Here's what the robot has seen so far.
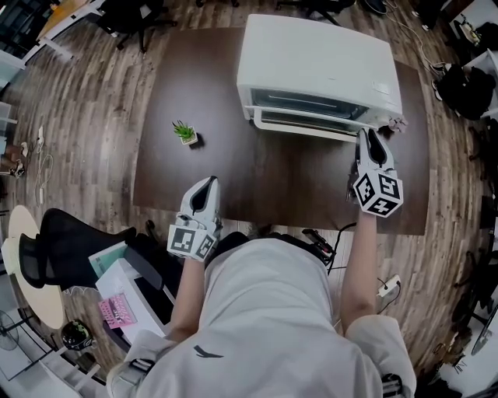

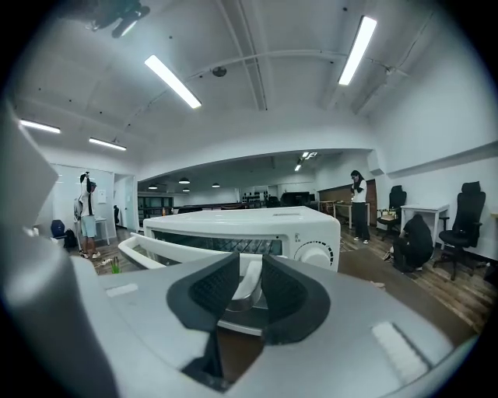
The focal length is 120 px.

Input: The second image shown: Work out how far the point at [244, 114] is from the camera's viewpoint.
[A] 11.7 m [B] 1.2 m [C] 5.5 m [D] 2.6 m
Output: D
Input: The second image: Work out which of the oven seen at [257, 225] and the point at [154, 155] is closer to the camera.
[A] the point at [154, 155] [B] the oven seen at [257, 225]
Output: B
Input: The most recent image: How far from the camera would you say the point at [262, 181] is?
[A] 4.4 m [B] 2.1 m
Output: A
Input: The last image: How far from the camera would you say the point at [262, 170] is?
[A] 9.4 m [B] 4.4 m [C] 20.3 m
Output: B
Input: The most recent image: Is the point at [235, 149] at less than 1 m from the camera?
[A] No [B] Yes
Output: A
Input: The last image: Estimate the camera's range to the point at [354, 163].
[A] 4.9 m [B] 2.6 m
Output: B
